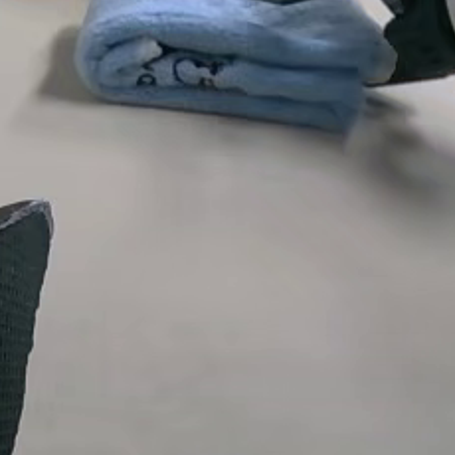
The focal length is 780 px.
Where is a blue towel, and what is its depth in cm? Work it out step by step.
Position in the image: (175, 38)
Endpoints: (83, 25), (391, 67)
Apparent size = sqrt((391 - 83)^2 + (67 - 25)^2) = 311 px
Real size ≈ 14.8 cm
Distance from the camera = focal length * real size / apparent size = 780 * 14.8 / 311 = 37.1 cm
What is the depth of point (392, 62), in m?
0.377
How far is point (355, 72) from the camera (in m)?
0.379
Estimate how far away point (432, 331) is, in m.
0.239
